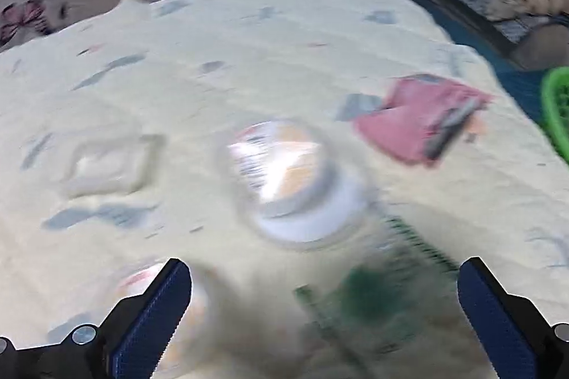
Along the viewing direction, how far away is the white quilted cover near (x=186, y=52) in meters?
0.353
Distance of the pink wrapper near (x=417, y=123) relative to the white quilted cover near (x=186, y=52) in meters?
0.263
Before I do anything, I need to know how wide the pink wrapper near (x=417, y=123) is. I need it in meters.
0.064
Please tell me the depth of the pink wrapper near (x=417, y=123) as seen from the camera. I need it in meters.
0.235
